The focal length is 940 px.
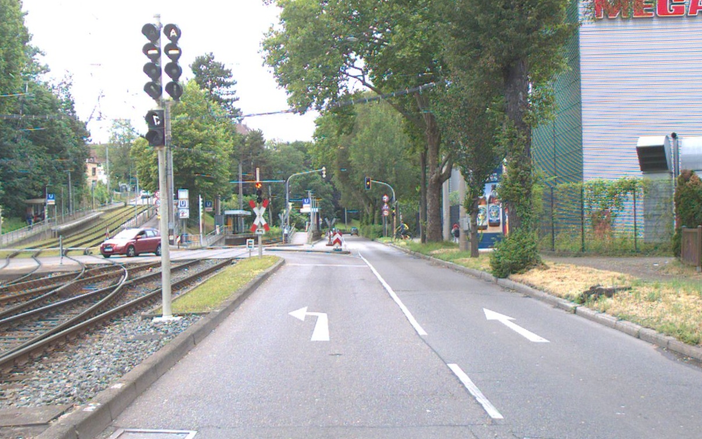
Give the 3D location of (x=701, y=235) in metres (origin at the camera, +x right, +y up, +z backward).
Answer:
(9.98, -0.45, -26.94)

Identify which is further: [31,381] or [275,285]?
[275,285]

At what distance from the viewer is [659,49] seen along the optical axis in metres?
45.1

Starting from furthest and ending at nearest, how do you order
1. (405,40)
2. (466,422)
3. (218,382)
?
1. (405,40)
2. (218,382)
3. (466,422)

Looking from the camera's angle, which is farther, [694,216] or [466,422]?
[694,216]

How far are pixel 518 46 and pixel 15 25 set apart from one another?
1669 inches

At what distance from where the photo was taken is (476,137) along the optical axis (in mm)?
33523

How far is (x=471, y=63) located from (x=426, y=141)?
2623 centimetres

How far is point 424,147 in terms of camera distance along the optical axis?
54.1 metres

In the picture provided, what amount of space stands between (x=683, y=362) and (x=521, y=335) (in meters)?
2.85

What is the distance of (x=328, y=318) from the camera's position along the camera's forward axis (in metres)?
15.5

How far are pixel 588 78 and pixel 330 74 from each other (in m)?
12.3

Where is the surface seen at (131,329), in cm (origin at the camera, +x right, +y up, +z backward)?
(-326, -156, -1393)

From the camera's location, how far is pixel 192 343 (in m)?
11.6

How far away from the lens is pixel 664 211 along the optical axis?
117 ft

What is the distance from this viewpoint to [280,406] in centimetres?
803

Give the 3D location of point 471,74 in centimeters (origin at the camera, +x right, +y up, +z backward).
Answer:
(332, 384, -2608)

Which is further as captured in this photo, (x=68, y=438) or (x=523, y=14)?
(x=523, y=14)

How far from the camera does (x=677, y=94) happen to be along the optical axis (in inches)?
1778

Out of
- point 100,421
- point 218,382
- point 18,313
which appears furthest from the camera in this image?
point 18,313

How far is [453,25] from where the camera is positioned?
25558 mm

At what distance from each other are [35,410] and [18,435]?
2.60ft

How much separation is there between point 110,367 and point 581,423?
4.97 metres
